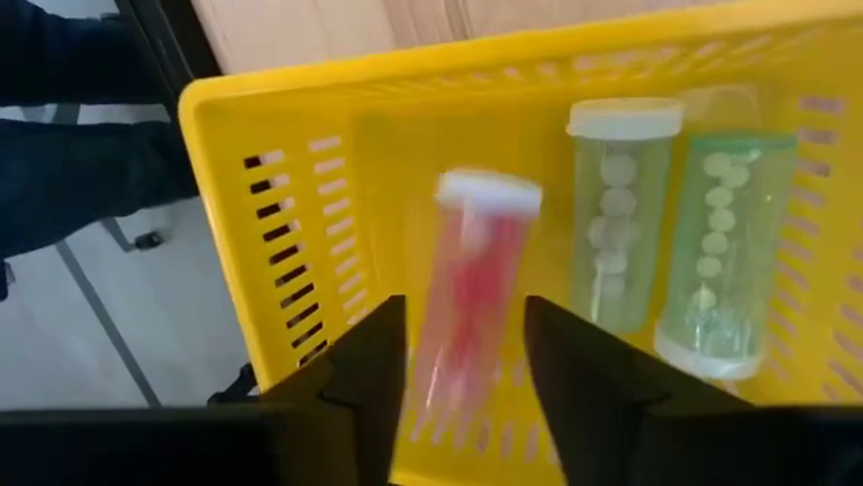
Tell me how to nudge the arm so it's aiming right at the yellow basket at (270, 203). [centimeters] 5.6 centimetres left and 2.3 centimetres up.
What's the horizontal offset of the pink-red tube at (464, 292) from the tool tip in this view (centimeters)? It's 0.1 centimetres left.
how far in front of the tool tip is the pink-red tube at (464, 292), along the approach
[centimeters] 1.4 centimetres in the pointing direction.
